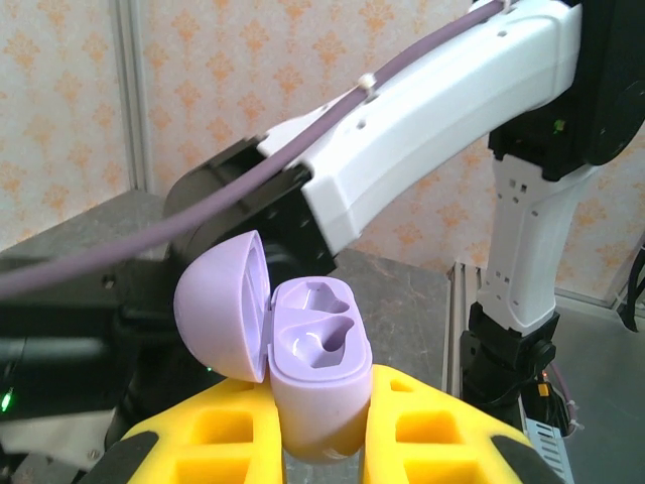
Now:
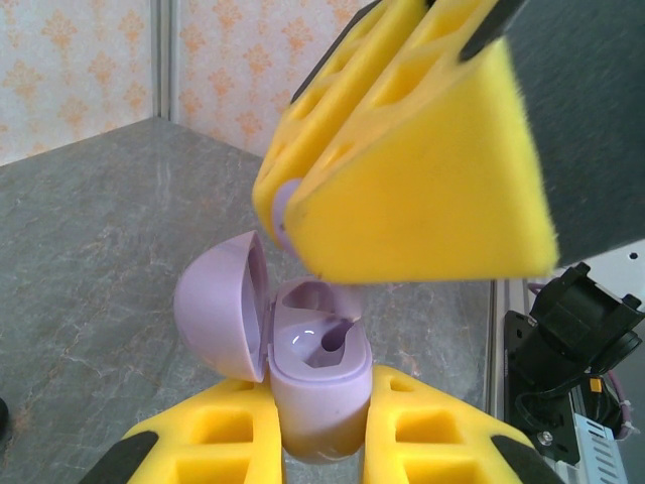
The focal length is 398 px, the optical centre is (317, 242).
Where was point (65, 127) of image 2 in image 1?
[49, 211]
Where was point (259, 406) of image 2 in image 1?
moved
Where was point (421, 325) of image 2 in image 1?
[383, 354]
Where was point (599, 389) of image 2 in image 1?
[546, 393]
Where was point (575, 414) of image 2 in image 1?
[526, 419]
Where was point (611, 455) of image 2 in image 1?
[557, 452]
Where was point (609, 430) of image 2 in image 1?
[557, 429]
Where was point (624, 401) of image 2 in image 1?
[569, 401]
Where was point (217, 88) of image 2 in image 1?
[186, 157]
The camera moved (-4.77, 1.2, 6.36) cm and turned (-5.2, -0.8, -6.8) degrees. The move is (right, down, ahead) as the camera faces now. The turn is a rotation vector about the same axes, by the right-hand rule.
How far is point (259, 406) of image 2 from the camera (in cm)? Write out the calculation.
In image 1: it moved, so can't triangulate
Depth by eye ≈ 6.9 cm
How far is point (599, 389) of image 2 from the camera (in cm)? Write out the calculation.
In image 1: (546, 393)
Lens distortion: small
With the camera's turn undone = (546, 393) rotated by (5.2, 0.8, 6.8) degrees = (529, 379)
Disparity in x = 529 - 599 = -70 px
Pixels from centre = 529 - 317 = 212 px
Depth = (focal length · move right - pixels from centre · move ahead) / disparity = (398 · (-4.77) - 212 · 6.36) / (-70) = (-1898.46 - 1348.32) / (-70) = -3246.78 / (-70) = 46.4 cm
